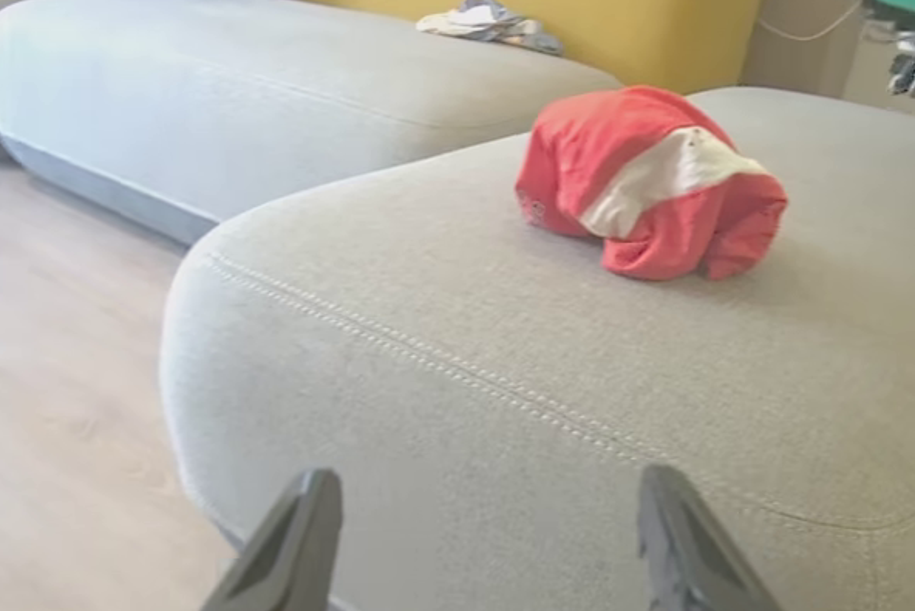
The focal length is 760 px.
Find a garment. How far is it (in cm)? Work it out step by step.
Location: (636, 177)
Edges: (538, 119), (763, 255)
Size in the image = √((763 - 538)² + (255 - 119)²) = 263 px
Actual size ≈ 16.5 cm
Depth = focal length · actual size / size in the image = 760 · 16.5 / 263 = 47.7 cm
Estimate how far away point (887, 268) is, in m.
0.54
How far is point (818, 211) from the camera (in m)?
0.61
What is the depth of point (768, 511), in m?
0.36
